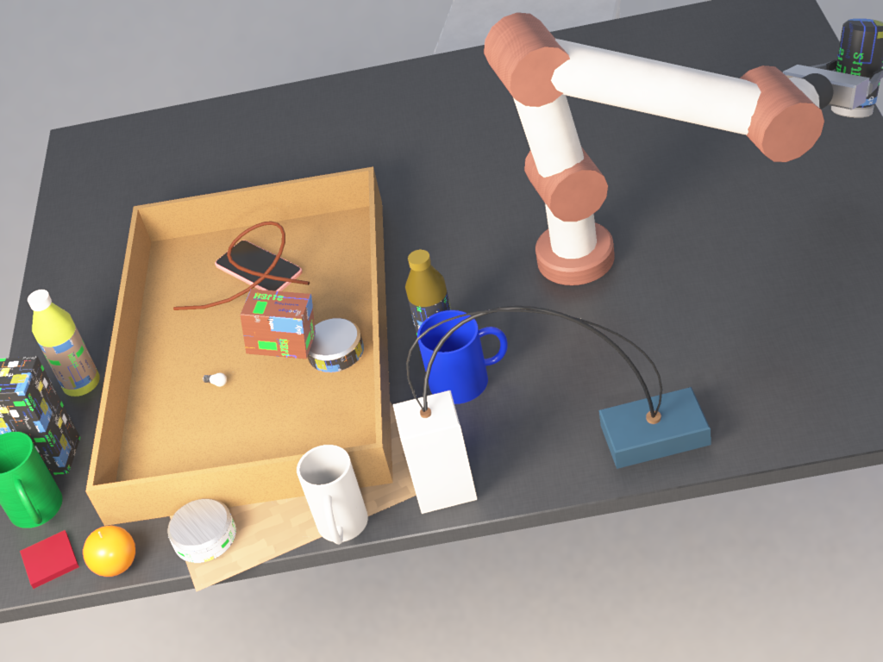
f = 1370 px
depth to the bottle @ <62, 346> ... 1.99 m
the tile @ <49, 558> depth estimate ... 1.83 m
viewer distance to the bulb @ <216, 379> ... 2.01 m
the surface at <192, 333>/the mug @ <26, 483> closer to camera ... the mug @ <26, 483>
